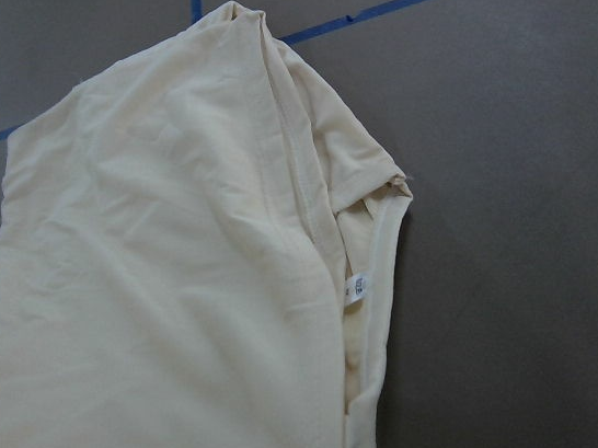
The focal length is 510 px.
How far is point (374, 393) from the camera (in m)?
0.25
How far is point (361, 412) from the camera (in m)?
0.25
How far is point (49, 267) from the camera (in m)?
0.36
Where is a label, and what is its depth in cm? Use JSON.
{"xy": [356, 284], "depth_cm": 29.1}
